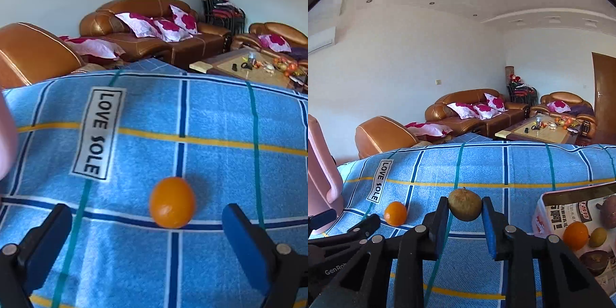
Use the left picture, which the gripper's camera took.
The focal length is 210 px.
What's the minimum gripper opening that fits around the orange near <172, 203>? approx. 3.6 cm
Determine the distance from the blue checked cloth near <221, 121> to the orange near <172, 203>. approx. 10.5 cm
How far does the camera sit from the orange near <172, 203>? approx. 14.5 cm
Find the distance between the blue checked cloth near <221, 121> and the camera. approx. 20.2 cm
